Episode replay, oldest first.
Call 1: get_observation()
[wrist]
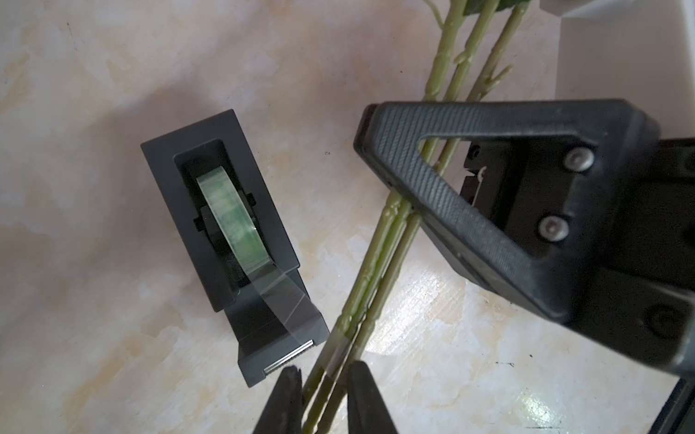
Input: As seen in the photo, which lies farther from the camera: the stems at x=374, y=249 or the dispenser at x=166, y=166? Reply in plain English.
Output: The dispenser is more distant.
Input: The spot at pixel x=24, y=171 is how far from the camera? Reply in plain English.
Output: Somewhere near 0.154 m.
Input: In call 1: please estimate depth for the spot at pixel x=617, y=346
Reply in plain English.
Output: It's 0.093 m away.
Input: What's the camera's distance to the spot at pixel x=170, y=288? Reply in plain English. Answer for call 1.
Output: Around 0.177 m.
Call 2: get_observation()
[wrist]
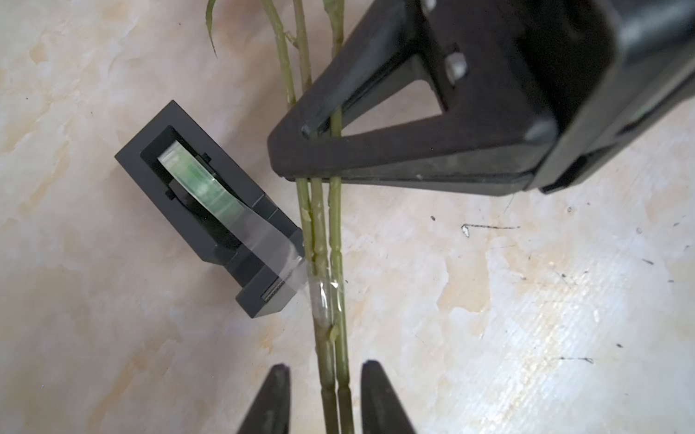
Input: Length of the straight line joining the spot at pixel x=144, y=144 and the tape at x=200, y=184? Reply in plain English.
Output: Roughly 0.043 m in a straight line.
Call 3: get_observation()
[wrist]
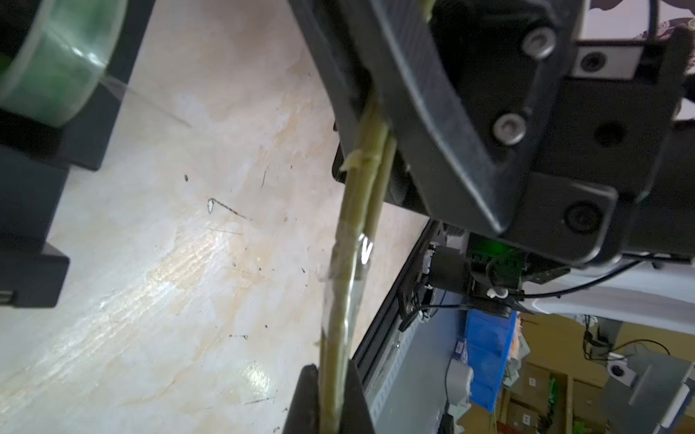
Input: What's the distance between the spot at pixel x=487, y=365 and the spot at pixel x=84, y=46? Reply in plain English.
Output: Approximately 0.947 m.
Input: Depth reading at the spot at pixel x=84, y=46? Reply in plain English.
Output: Around 0.071 m.
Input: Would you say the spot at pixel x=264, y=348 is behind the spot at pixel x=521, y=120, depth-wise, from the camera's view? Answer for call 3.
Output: Yes
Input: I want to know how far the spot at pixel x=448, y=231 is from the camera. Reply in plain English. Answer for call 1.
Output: Somewhere near 0.096 m.
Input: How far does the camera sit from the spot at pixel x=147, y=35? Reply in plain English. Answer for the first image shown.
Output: Roughly 0.177 m.
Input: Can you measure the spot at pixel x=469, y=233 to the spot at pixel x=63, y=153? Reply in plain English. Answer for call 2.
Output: I get 0.294 m.
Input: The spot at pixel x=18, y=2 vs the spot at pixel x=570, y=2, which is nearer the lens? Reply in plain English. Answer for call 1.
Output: That would be the spot at pixel x=570, y=2.
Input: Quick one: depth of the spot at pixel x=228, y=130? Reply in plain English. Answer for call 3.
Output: About 0.177 m.
